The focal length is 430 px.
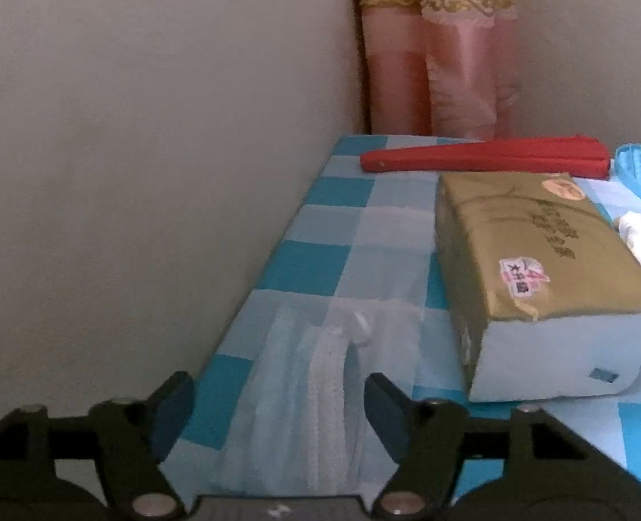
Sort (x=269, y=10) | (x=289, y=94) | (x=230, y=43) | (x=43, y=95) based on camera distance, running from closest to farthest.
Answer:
1. (x=43, y=95)
2. (x=230, y=43)
3. (x=269, y=10)
4. (x=289, y=94)

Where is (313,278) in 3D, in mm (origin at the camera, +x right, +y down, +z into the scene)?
(-4, 12, 265)

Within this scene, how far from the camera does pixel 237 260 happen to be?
24.5cm

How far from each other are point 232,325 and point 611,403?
212 mm

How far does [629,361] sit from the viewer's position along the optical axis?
153 mm

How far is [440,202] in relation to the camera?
248 millimetres

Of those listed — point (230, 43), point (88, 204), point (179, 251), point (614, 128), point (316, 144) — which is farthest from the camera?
point (614, 128)

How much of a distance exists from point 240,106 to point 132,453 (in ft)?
0.675

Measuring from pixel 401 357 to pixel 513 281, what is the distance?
74 mm

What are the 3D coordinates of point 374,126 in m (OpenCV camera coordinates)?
(0.083, -0.199, 0.604)

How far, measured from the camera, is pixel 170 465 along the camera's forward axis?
162 millimetres

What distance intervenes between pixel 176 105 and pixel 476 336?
6.32 inches

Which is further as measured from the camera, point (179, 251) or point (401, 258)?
point (401, 258)

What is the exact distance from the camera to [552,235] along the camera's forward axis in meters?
0.178

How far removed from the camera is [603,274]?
0.503 ft

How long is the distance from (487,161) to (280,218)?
213 mm

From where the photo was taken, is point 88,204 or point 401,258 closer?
point 88,204

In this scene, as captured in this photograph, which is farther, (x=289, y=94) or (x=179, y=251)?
(x=289, y=94)

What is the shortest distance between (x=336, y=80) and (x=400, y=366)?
0.351 metres

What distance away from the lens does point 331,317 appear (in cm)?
23.6

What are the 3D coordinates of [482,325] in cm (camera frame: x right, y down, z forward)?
(6.3, 2.5, 15.5)

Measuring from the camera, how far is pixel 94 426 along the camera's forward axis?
0.252 feet

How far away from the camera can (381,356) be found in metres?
0.209
